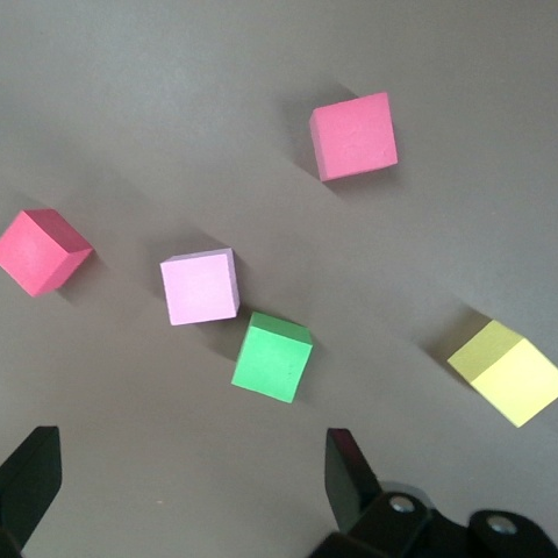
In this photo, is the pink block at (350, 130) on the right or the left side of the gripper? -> right
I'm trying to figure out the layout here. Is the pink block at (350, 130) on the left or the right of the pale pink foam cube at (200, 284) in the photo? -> right
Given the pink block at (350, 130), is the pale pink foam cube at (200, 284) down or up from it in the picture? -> down
